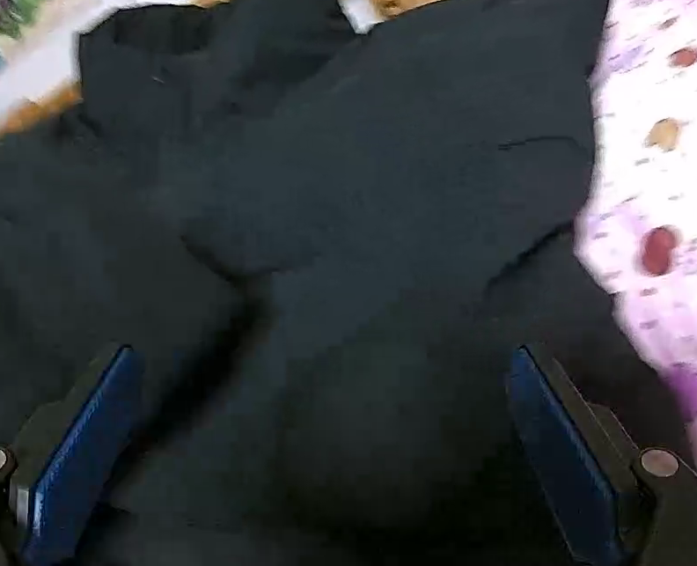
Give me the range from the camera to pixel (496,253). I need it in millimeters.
Its depth is about 161 millimeters.
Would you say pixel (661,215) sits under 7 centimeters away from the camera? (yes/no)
No
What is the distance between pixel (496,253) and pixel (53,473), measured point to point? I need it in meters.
It comes to 0.134 meters.
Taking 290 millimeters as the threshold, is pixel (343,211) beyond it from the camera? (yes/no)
No
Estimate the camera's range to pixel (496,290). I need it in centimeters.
Somewhere near 16.0 centimeters.
